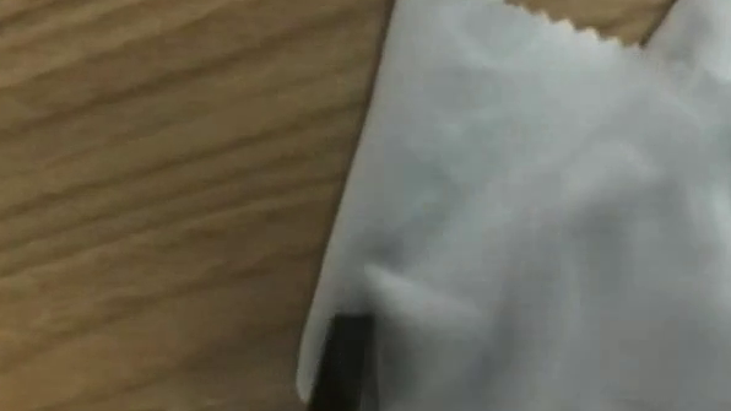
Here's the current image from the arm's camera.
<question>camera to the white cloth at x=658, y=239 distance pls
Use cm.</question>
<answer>14.6</answer>
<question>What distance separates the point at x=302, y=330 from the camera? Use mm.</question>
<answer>173</answer>
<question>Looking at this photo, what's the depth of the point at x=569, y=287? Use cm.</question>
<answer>15.3</answer>
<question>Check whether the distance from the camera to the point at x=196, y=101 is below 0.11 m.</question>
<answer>No</answer>
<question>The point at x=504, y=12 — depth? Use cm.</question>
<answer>14.7</answer>
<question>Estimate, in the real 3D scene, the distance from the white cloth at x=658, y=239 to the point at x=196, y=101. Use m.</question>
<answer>0.085</answer>
